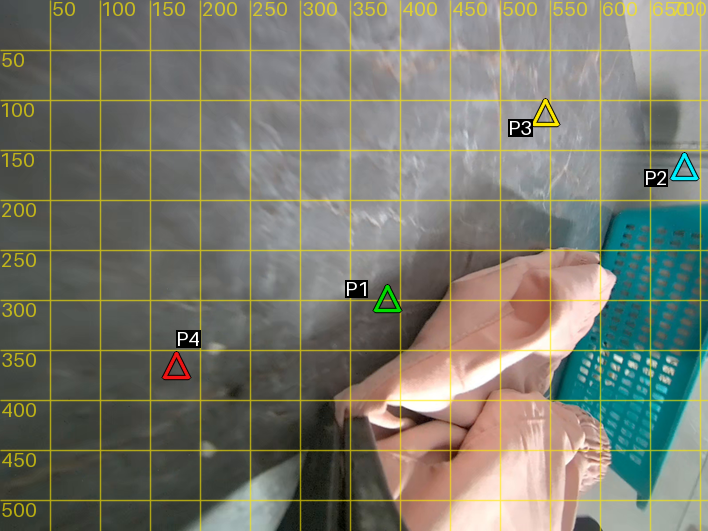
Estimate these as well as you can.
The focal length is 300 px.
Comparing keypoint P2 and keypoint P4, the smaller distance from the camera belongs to keypoint P4.
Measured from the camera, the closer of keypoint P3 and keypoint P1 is keypoint P1.
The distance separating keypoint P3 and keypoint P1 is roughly 5.3 inches.
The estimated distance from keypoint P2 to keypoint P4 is 30.3 inches.
